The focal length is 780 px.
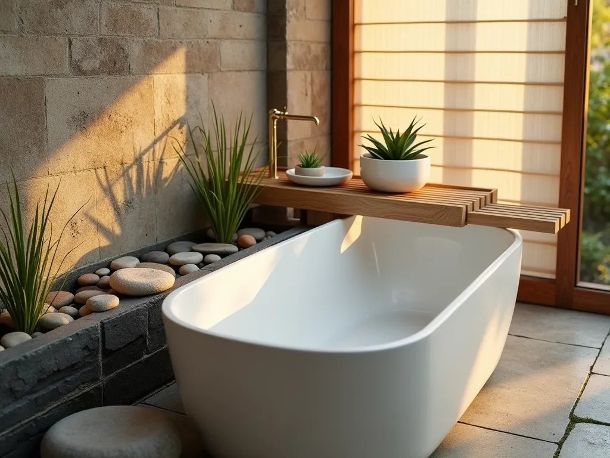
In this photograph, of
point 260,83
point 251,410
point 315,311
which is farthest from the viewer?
point 260,83

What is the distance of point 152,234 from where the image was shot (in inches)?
143

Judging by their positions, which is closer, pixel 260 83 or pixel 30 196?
pixel 30 196

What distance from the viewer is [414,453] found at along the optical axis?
2.37 metres

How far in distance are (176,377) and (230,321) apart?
1.63 ft

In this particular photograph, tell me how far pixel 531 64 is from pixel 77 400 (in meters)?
2.78

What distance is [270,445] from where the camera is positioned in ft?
7.48

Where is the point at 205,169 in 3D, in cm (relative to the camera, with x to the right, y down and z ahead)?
(-50, -30, 394)

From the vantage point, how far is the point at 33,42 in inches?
115

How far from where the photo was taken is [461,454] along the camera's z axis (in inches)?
105

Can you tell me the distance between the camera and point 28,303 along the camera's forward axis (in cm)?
266

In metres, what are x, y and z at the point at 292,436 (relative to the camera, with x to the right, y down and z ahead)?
(-0.04, 0.59, 2.23)

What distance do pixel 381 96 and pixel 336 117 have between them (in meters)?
0.30

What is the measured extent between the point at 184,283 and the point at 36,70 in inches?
38.8

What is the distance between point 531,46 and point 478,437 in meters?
2.15

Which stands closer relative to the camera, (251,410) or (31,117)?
(251,410)

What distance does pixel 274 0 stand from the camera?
413 centimetres

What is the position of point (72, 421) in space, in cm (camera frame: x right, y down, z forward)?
(-72, 60, 243)

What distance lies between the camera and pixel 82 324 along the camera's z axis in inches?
105

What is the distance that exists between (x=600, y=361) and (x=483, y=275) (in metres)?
1.01

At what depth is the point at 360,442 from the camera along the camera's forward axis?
2229 mm

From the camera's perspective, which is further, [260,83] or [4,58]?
[260,83]

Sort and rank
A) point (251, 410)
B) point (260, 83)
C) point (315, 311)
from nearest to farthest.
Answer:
point (251, 410)
point (315, 311)
point (260, 83)
